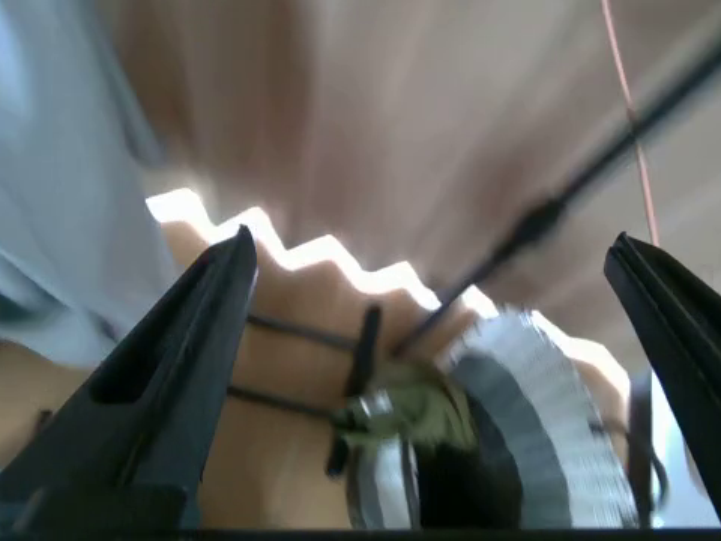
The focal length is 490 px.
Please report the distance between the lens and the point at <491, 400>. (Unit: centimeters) ~92.2 cm.
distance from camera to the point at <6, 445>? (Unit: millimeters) ~902 mm.
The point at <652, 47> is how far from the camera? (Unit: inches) ~18.7 in.
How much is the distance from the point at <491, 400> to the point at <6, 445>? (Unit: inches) ~34.6 in.
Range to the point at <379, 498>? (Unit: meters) ~0.720 m.
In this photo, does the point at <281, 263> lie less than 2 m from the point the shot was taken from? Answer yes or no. Yes.
